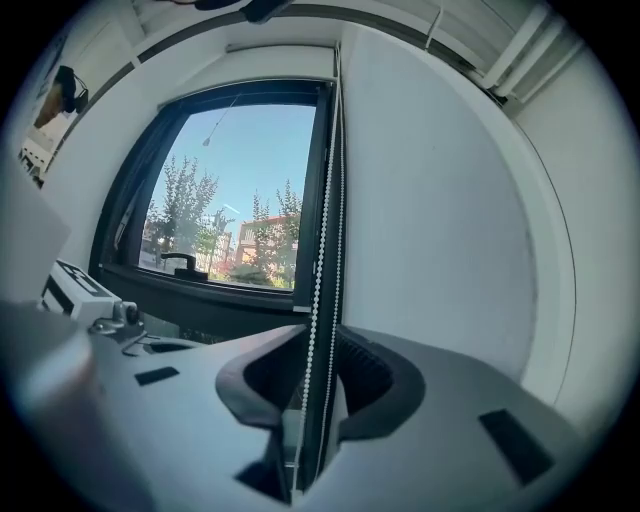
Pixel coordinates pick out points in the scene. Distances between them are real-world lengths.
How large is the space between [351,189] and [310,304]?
0.715 feet

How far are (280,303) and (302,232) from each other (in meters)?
0.138

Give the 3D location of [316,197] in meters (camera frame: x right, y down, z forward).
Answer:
(-0.009, -0.116, 0.302)

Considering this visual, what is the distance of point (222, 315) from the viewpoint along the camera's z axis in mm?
253

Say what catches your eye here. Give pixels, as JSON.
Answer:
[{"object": "window pane", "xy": [229, 210]}, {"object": "chain", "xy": [322, 240]}]

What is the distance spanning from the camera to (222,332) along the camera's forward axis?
0.248m

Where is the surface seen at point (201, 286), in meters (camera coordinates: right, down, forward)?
(-0.245, 0.068, 0.260)

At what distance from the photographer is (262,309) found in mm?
262

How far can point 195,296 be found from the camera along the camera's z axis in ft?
0.815

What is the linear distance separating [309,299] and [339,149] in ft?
1.019

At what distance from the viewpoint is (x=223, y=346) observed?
6.0cm

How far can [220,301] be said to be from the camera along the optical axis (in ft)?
0.828

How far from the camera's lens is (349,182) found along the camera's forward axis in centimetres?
26.4

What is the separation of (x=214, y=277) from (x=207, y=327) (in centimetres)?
16.6

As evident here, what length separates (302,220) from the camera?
0.291 meters
